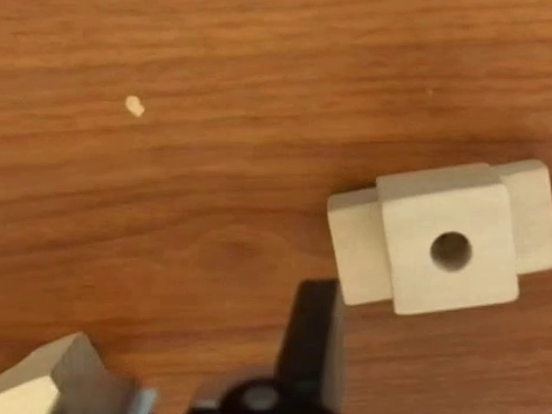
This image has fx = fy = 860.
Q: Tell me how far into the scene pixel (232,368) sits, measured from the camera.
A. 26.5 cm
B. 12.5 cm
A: A.
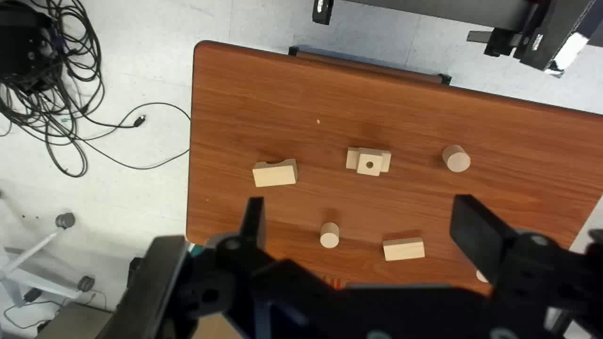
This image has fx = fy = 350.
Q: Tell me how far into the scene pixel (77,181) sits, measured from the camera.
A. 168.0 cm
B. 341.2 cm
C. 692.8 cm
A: A.
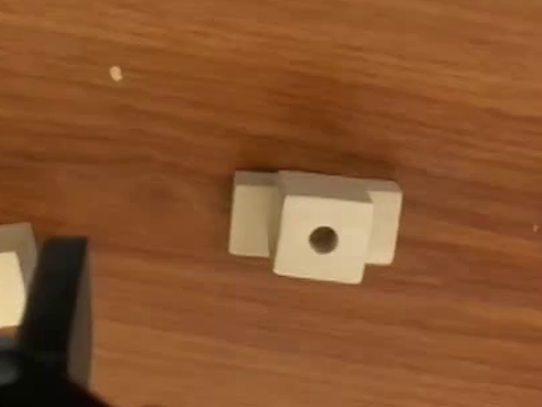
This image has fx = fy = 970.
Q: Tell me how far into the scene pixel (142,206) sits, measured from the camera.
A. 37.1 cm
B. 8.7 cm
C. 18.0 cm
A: A.
